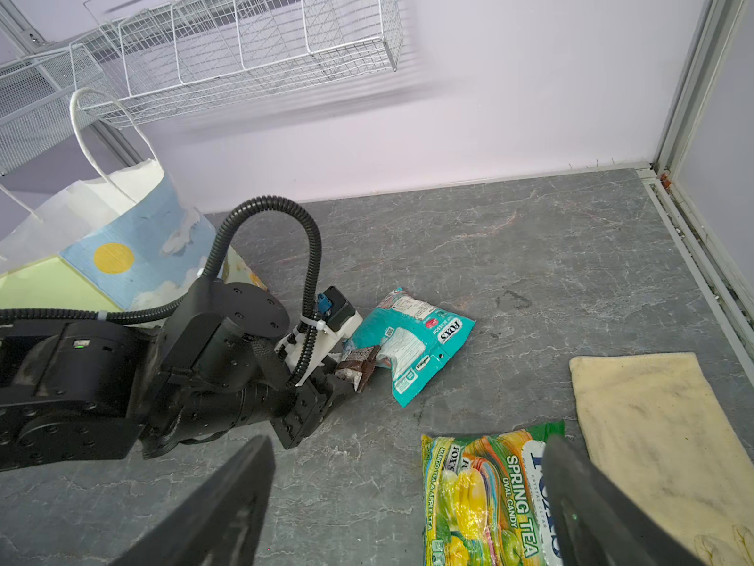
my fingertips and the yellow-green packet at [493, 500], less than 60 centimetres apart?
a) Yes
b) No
a) Yes
